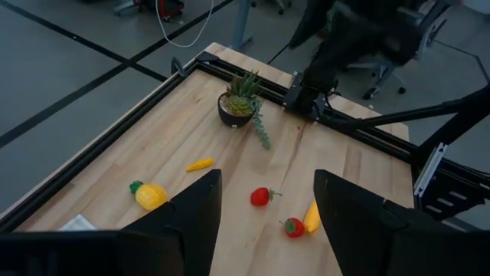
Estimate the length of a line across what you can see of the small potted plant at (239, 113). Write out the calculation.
Physical size ≈ 10.4 cm
Endpoints: (220, 117), (259, 110)
Apparent size = √((259 − 220)² + (117 − 110)²) = 40 px
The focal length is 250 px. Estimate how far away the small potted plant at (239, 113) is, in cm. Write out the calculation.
Distance = focal length × physical size ÷ apparent size = 250 × 10.4 ÷ 40 = 65.0 cm
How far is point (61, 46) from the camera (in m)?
2.042
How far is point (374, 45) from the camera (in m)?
0.297
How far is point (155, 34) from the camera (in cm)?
251.0
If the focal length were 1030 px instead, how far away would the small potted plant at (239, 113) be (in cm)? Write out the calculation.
Distance = focal length × physical size ÷ apparent size = 1030 × 10.4 ÷ 40 = 267.8 cm
